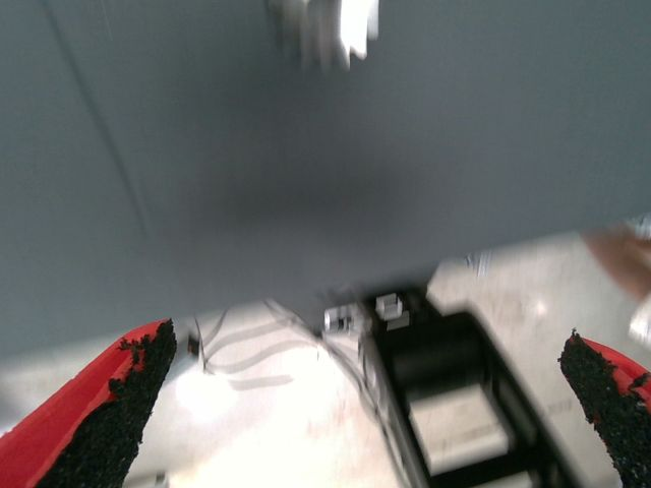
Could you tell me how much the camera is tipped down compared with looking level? 54°
